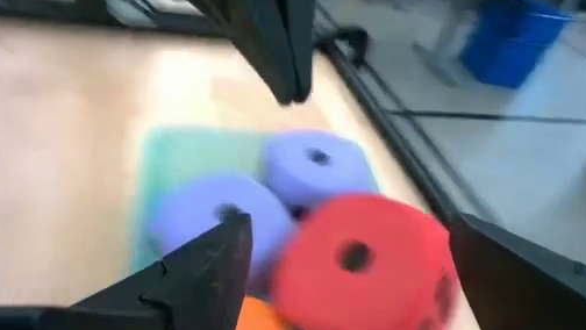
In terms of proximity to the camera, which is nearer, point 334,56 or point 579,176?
point 334,56

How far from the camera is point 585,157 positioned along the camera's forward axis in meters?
2.382

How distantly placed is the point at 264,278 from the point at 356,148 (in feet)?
0.487

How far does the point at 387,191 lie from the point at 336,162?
14.0 centimetres

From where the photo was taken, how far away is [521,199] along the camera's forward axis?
6.205 ft

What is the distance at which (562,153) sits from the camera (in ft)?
7.696

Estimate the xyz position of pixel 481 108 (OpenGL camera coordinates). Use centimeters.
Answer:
(133.9, 39.9, -259.3)

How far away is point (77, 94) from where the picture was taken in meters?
0.428

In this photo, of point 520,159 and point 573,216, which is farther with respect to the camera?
point 520,159

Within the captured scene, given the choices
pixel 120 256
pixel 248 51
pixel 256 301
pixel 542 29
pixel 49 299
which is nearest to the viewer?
pixel 248 51

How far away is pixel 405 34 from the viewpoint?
3.381 m

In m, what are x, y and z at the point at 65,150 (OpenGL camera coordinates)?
(-0.213, 0.014, -0.364)

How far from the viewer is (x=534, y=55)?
2.820 meters

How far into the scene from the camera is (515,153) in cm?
222.2

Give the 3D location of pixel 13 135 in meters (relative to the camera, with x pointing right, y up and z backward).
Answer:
(-0.261, 0.028, -0.365)

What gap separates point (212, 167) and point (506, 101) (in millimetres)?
2993

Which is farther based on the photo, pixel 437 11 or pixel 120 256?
pixel 437 11

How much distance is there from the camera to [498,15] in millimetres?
2822

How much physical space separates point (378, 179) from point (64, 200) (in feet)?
1.010

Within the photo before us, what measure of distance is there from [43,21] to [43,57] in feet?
0.316

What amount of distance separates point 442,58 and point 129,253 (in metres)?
3.051

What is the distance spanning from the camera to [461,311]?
0.316m

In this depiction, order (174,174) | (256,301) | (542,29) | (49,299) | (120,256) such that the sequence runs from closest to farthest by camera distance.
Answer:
1. (256,301)
2. (49,299)
3. (120,256)
4. (174,174)
5. (542,29)
